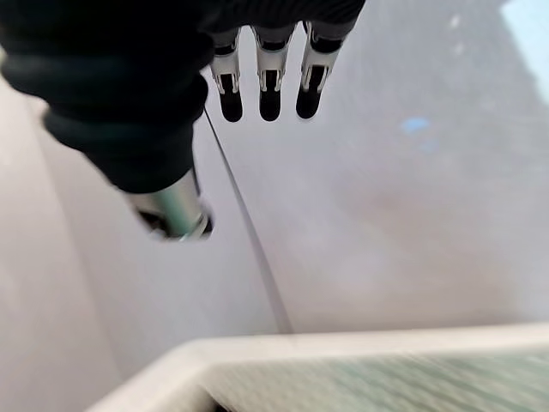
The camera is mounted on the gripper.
The real-world distance between point (295, 240) and point (349, 314) is approximately 14.8 cm.
The distance from point (71, 99) to point (351, 198) is 40.6 cm.
Going straight from point (453, 51) to point (431, 266) covers 28.1 cm.
The z-distance from the camera to point (295, 240) is 47.6 cm.
The camera is separated from point (453, 51) by 34.4 cm.
The distance between the camera and point (431, 266) comes out to 37.6 cm.
Point (527, 396) is at a depth of 16.7 cm.
